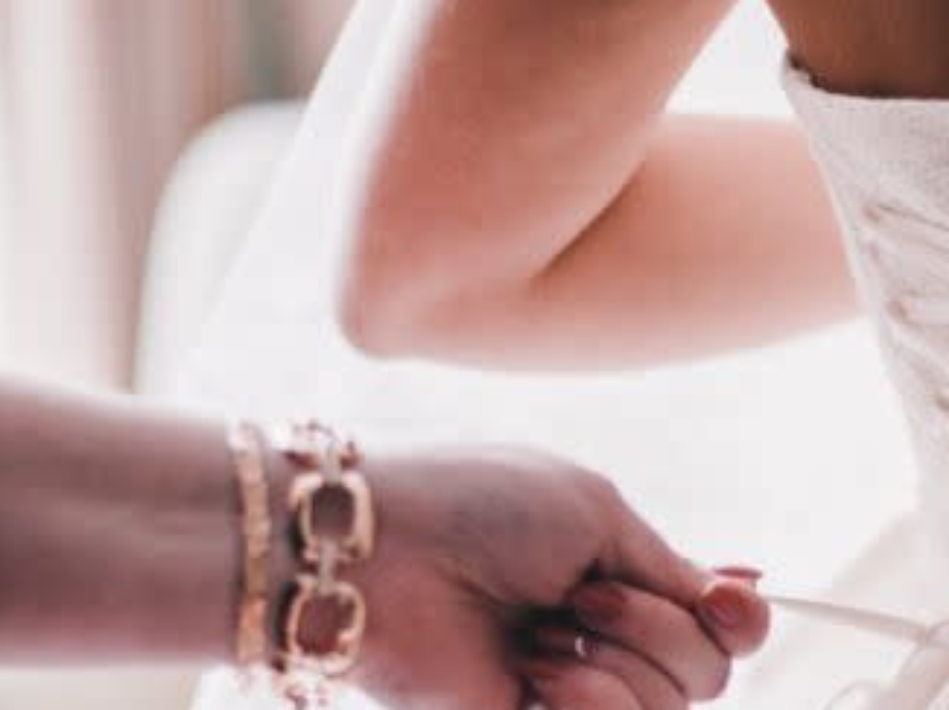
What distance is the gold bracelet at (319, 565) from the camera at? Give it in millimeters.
About 757 mm
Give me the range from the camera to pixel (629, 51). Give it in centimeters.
About 82.8 cm
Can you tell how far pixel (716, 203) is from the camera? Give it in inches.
About 36.4 in
